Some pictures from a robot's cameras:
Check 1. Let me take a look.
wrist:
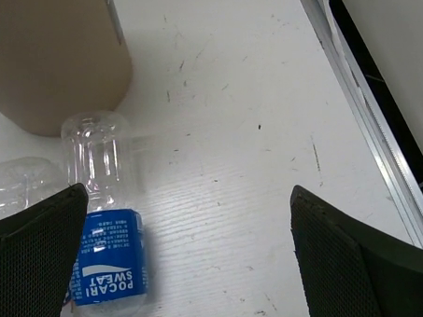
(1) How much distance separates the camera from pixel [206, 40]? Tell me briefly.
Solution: In camera coordinates, pixel [206, 40] has a depth of 44.3 centimetres.
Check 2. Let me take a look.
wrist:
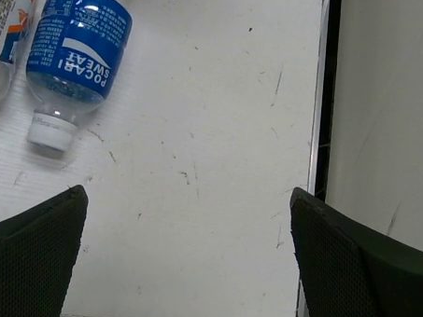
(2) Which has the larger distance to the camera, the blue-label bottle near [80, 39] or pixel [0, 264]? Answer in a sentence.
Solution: In this photo, of the blue-label bottle near [80, 39] and pixel [0, 264], the more distant one is the blue-label bottle near [80, 39].
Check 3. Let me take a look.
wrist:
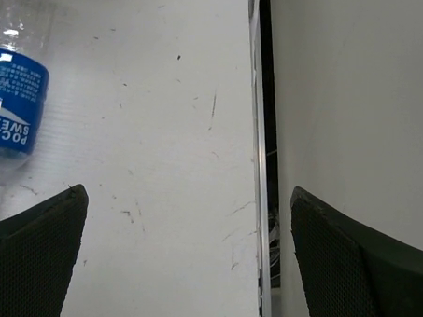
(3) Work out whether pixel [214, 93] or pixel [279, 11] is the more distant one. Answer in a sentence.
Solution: Of the pair pixel [214, 93] and pixel [279, 11], the one farther out is pixel [279, 11].
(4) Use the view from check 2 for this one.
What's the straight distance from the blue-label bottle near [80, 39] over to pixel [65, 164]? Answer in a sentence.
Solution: The 3D distance between the blue-label bottle near [80, 39] and pixel [65, 164] comes to 9.9 centimetres.
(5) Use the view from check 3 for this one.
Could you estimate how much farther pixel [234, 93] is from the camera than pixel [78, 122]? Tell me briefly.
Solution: The range offset of pixel [234, 93] beyond pixel [78, 122] is 10.3 centimetres.
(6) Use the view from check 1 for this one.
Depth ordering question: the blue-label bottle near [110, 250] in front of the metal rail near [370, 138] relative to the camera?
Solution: yes
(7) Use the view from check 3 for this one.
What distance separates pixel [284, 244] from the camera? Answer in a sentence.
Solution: As far as I can tell, pixel [284, 244] is 45.8 centimetres from the camera.
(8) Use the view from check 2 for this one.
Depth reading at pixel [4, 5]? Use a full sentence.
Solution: The distance from the camera to pixel [4, 5] comes out to 22.4 centimetres.
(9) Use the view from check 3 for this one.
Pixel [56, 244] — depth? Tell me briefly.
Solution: The range from the camera to pixel [56, 244] is 11.7 centimetres.
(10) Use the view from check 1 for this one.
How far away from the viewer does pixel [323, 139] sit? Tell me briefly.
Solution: The distance between the lens and pixel [323, 139] is 37.6 centimetres.
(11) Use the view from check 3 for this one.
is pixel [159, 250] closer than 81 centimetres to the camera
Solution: yes
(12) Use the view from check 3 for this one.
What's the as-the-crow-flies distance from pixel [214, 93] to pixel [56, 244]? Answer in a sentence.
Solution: The vector from pixel [214, 93] to pixel [56, 244] has a length of 32.2 centimetres.
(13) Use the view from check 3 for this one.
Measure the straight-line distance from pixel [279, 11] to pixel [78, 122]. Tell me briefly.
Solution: Straight-line distance, pixel [279, 11] to pixel [78, 122]: 36.8 centimetres.
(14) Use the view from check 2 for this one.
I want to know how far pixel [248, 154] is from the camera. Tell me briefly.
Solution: In camera coordinates, pixel [248, 154] has a depth of 37.3 centimetres.
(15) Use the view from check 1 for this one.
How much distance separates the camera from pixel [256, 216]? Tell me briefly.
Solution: The distance between the lens and pixel [256, 216] is 34.7 centimetres.
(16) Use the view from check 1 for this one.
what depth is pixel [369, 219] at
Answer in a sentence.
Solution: Relative to the camera, pixel [369, 219] sits at a depth of 33.9 centimetres.
